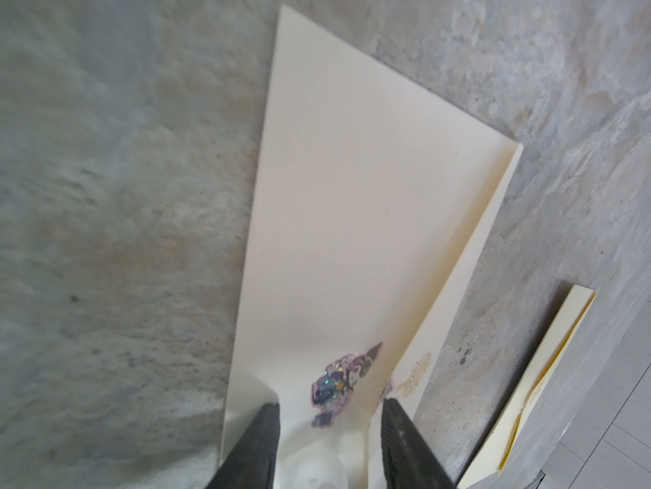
closer to camera: the envelope near x=353, y=212 or point x=492, y=429? Reply in plain English.
Answer:
The envelope near x=353, y=212 is the nearer one.
closer to camera: point x=468, y=169 or point x=84, y=366? Reply in plain English.
Answer:
Point x=84, y=366 is the nearer one.
How far are the envelope near x=353, y=212 and point x=468, y=169 from each other? Report lengths in cm. Reply in plain English.
Answer:
They're about 5.5 centimeters apart.
What's the z-distance of point x=118, y=458 from the camera? Report lengths in cm. Reply in plain English.
Answer:
Its depth is about 7.2 centimeters.
Depth to point x=407, y=136, please. Report lengths in cm. Reply in plain English.
Answer:
About 8.7 centimeters.
Estimate the distance between the camera and point x=277, y=340. Report lengths in cm. Reply in plain English.
Answer:
Approximately 8.5 centimeters.
What is the distance between the camera and point x=423, y=51? Report lengths in cm. Reply in plain English.
Answer:
Roughly 8.1 centimeters.
